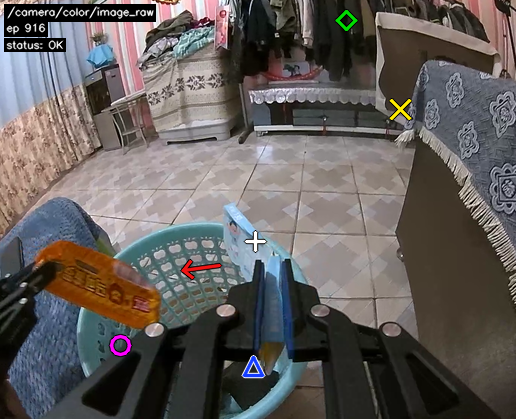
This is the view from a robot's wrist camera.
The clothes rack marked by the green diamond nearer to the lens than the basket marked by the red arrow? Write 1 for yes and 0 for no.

0

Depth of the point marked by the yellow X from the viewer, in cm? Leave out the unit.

128.4

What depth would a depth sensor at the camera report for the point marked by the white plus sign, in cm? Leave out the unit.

17.1

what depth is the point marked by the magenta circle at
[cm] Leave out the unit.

21.7

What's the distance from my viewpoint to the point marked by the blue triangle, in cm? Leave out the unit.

30.3

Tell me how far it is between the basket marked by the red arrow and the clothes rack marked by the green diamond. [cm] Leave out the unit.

174.2

